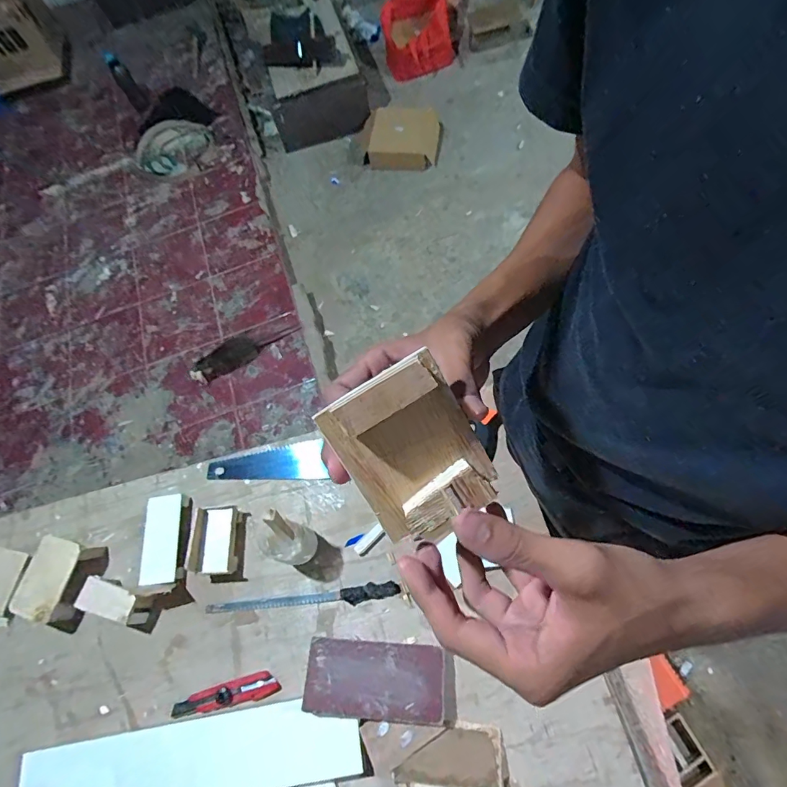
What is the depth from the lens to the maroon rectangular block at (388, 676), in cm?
61.5
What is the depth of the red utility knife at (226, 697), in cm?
65.2
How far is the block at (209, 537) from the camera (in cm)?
72.5
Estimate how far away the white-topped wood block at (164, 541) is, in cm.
75.1
